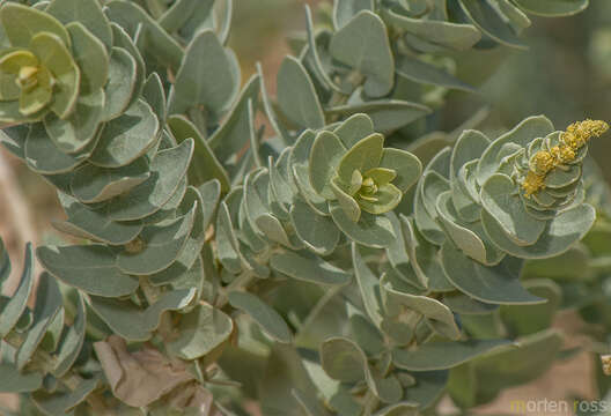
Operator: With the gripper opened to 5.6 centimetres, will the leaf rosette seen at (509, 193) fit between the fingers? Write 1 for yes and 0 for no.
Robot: 1
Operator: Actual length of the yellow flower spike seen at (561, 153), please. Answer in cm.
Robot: Approximately 2.3 centimetres.
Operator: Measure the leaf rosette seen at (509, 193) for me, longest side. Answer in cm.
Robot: Approximately 4.9 centimetres.
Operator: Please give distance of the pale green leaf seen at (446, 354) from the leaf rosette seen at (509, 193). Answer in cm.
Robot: Approximately 5.8 centimetres.
